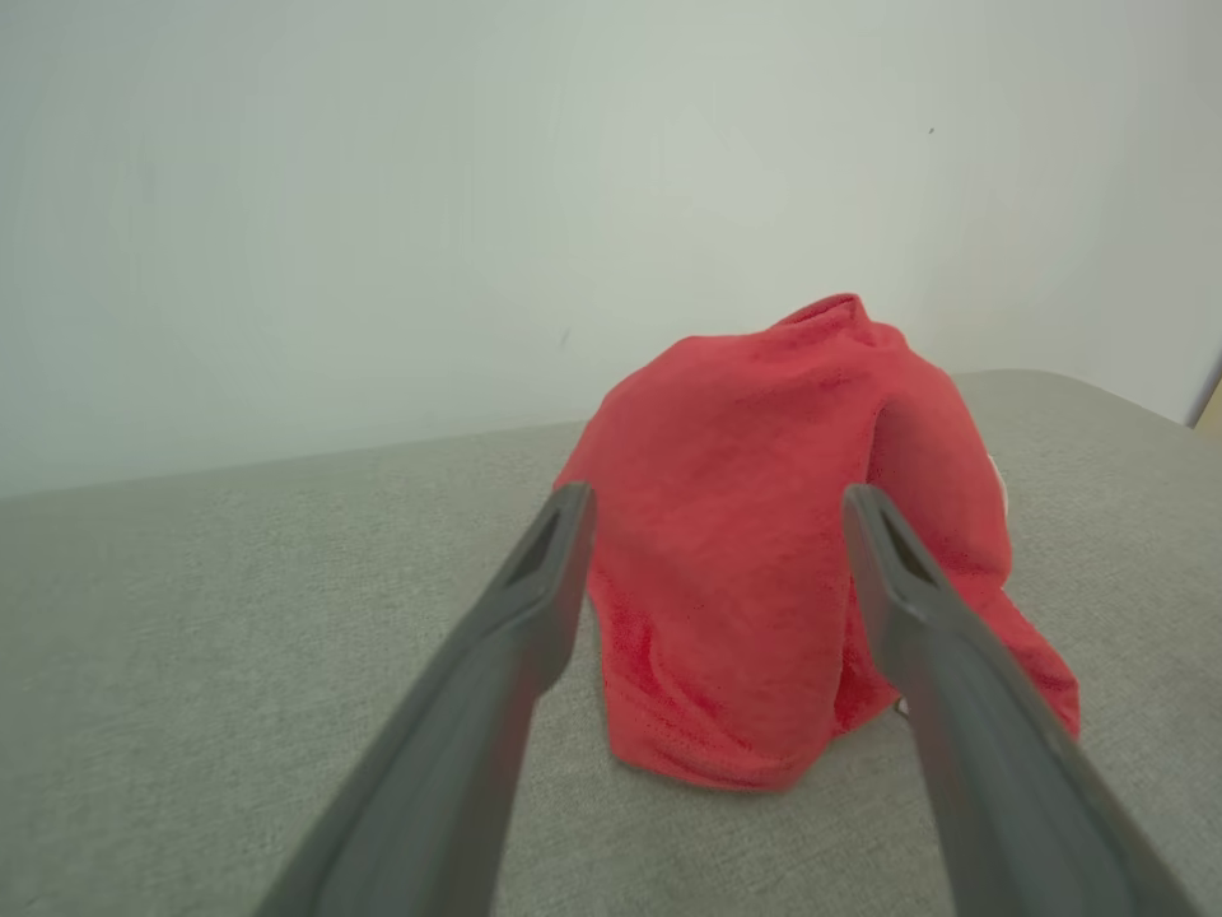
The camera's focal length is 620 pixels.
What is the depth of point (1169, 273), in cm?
91.9
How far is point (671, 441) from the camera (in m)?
0.205
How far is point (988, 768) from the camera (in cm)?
6.2
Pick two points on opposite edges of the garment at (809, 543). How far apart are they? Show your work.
Physical span ≈ 13.9 cm
Opposite edges: (766, 329), (847, 731)
Span in the image = √((847 − 766)² + (731 − 329)²) = 410 px
